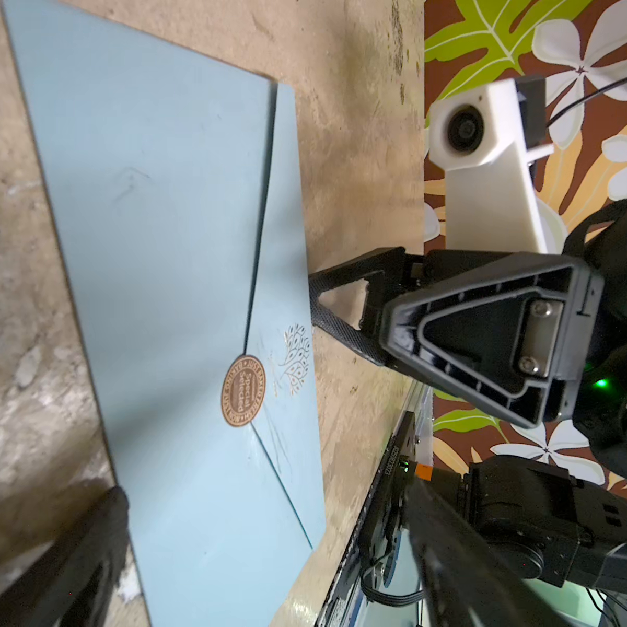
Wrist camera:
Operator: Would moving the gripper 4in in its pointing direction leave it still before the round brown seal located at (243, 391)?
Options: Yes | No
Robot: No
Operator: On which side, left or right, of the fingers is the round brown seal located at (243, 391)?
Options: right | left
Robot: left
